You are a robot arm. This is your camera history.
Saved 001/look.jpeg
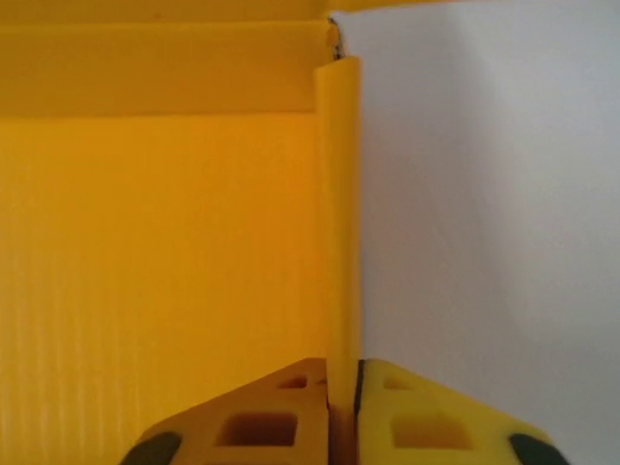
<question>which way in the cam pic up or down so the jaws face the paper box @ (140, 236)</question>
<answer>up</answer>
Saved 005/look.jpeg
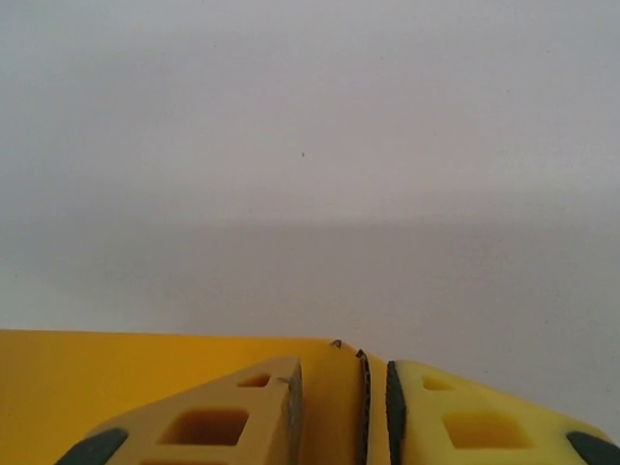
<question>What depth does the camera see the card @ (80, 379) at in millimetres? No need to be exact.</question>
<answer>132</answer>
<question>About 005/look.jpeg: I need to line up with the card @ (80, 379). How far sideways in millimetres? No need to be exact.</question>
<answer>left 76</answer>
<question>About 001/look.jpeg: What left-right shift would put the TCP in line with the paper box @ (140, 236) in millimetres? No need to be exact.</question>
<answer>left 54</answer>
